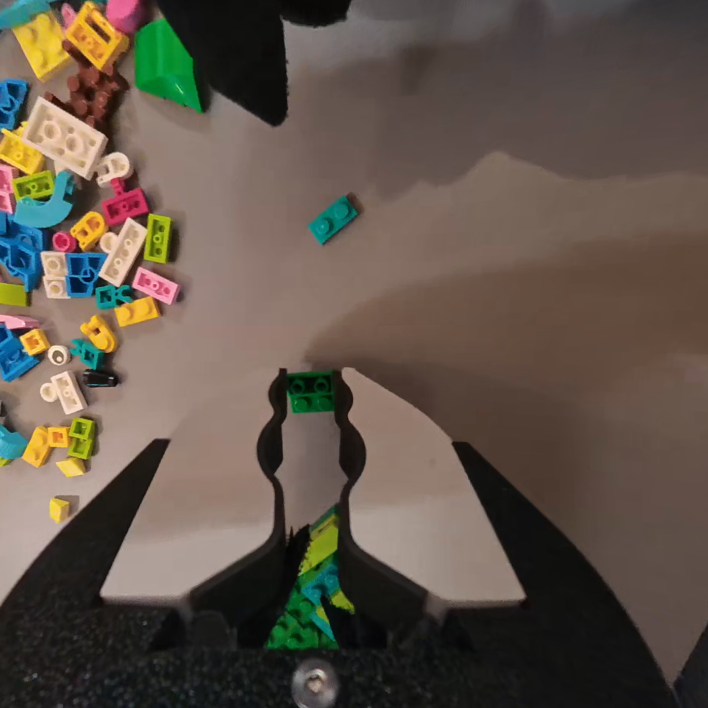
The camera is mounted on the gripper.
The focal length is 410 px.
Depth of point (612, 6) from the viewer? [cm] Leave out the unit. 14.7
Between point (502, 260) and point (612, 6), how far is it? [cm] Leave out the unit. 7.8
Is the distance from the camera to point (245, 201) smaller than the distance from the camera to point (188, 610)? (yes/no) no
For this image, determine the depth of point (616, 372). [cm] Leave out the unit. 15.3
What's the camera depth reading for point (480, 394)? [cm] Leave out the unit. 15.5
Work out how far point (574, 311) is from point (188, 610). [cm] Leave out the unit. 14.9
If you measured straight from point (245, 201) to point (480, 394) with a ruler, what would you get? [cm] Leave out the unit. 11.0
